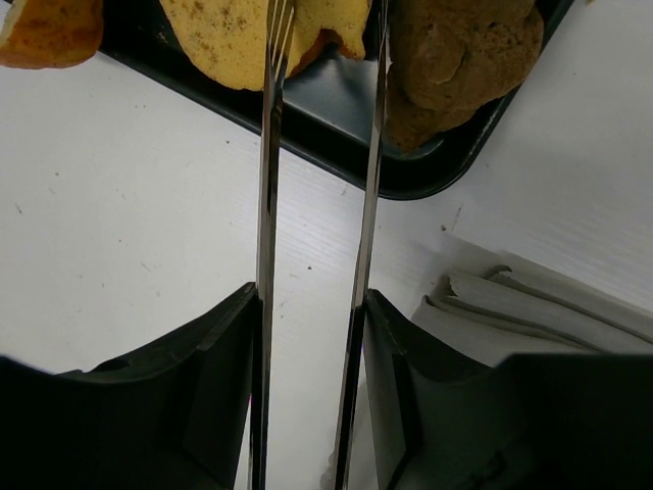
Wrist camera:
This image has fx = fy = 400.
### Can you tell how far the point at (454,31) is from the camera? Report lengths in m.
0.132 m

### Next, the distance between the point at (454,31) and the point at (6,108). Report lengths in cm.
32.5 cm

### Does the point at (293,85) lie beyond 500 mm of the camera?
no

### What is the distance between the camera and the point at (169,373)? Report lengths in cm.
6.7 cm

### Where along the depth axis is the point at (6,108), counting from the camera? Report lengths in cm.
29.5 cm

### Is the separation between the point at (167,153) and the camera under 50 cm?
yes

